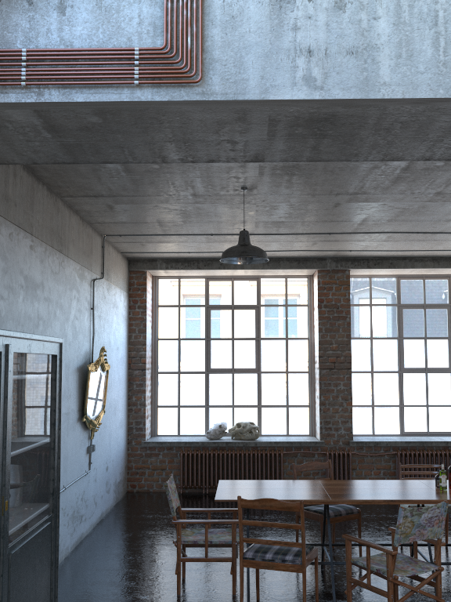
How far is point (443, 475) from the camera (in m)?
6.636
